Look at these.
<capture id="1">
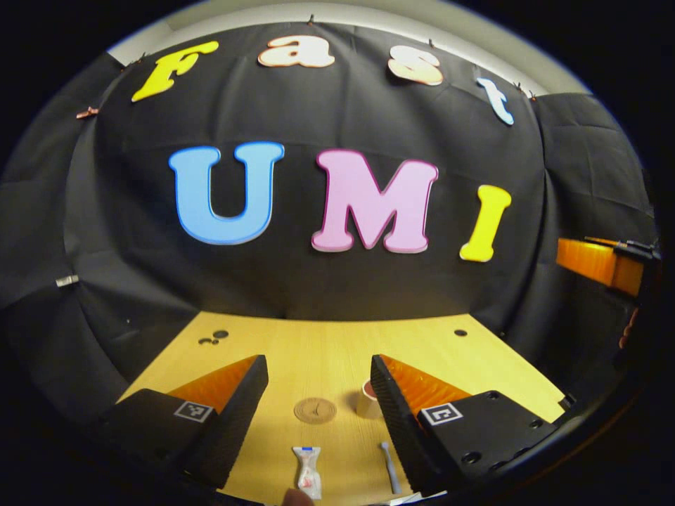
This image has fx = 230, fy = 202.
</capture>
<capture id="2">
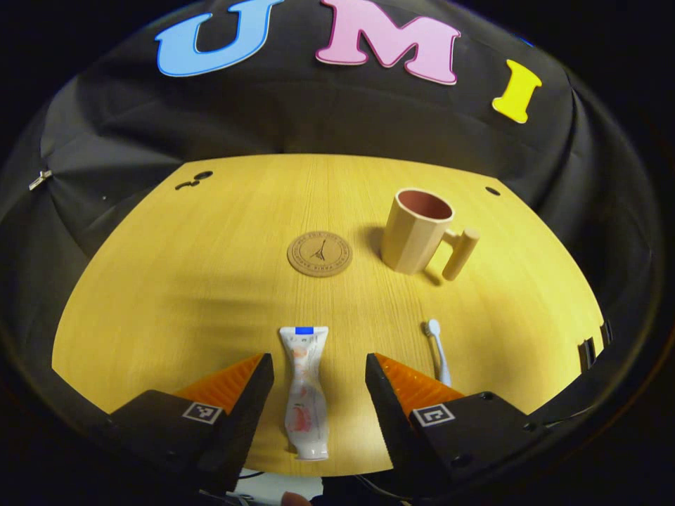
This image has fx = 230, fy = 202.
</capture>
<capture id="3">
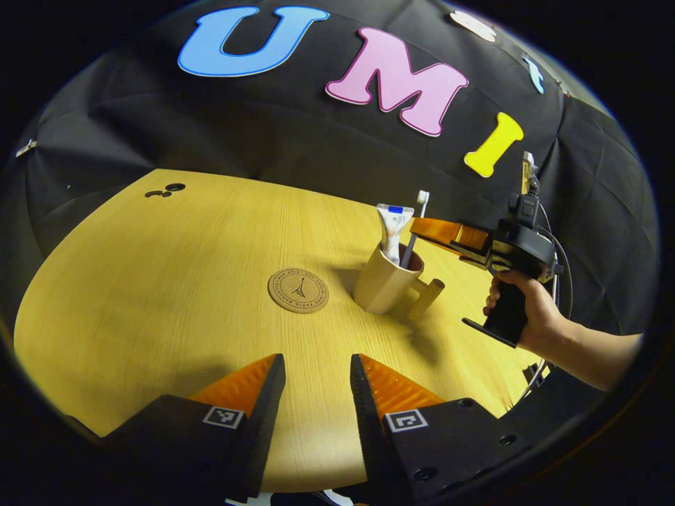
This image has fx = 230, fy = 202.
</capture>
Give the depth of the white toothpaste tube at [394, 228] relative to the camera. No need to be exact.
0.28 m

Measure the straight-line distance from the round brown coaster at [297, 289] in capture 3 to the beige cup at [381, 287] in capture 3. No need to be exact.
0.12 m

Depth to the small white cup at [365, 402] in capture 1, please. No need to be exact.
0.33 m

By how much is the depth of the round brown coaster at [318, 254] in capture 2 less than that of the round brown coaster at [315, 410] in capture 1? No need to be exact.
0.06 m

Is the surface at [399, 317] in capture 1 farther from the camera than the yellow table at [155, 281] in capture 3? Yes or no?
Yes

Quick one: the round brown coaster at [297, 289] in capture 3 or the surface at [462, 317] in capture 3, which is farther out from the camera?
The surface at [462, 317] in capture 3

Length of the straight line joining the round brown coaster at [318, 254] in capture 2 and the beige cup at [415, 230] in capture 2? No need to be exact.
0.14 m

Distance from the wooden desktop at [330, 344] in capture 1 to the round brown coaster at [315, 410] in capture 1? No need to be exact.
0.27 m

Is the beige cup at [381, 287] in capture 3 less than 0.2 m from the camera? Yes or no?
No

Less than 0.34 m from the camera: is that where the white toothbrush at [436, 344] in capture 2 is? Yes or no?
Yes

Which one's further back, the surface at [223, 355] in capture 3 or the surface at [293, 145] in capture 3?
The surface at [293, 145] in capture 3

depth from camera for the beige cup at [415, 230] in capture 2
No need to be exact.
0.24 m

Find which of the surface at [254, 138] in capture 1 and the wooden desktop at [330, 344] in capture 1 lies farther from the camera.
The wooden desktop at [330, 344] in capture 1

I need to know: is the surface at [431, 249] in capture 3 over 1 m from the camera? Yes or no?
No

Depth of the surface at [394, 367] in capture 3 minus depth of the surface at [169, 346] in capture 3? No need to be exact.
0.08 m

